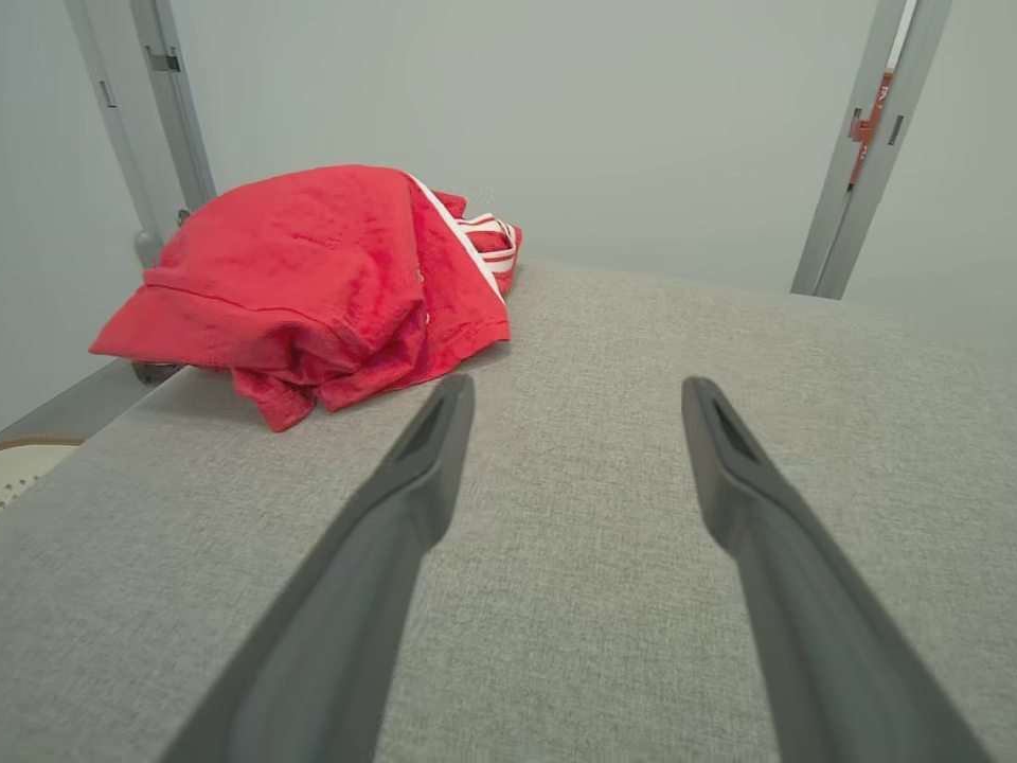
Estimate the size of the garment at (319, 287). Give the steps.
Real span ≈ 28.0 cm
Endpoints: (121, 356), (506, 224)
Apparent span = √((506 - 121)² + (356 - 224)²) = 407 px
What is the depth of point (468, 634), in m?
0.193
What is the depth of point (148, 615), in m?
0.193
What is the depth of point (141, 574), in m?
0.206
